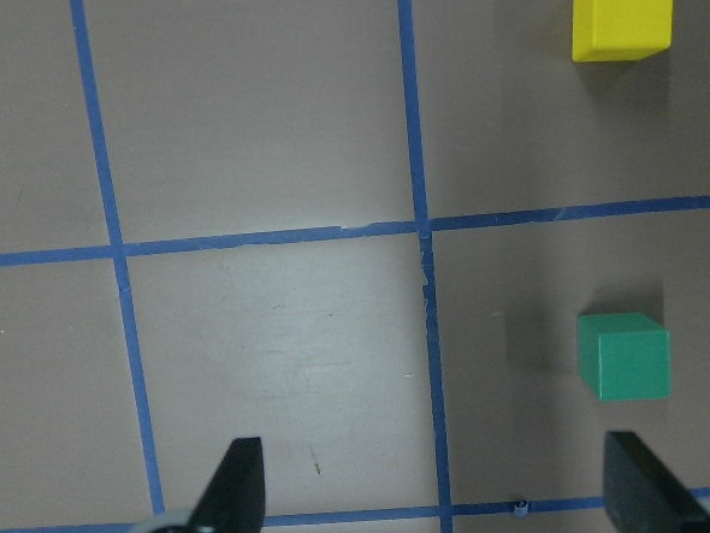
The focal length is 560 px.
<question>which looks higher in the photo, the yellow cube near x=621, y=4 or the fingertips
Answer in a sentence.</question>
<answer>The yellow cube near x=621, y=4 is higher in the photo.</answer>
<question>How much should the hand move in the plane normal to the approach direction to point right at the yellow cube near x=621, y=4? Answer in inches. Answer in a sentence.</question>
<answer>To line the gripper up with the yellow cube near x=621, y=4 in its own frame, it should move 5.3 inches to the right and 7.4 inches up.</answer>
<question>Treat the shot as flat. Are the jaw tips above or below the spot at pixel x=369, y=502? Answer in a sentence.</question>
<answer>In the shot, the jaw tips are above the spot at pixel x=369, y=502.</answer>
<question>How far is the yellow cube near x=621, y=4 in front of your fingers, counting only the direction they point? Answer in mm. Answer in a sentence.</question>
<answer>Along the tool axis, the yellow cube near x=621, y=4 sits beyond the tool tip by 215 millimetres.</answer>
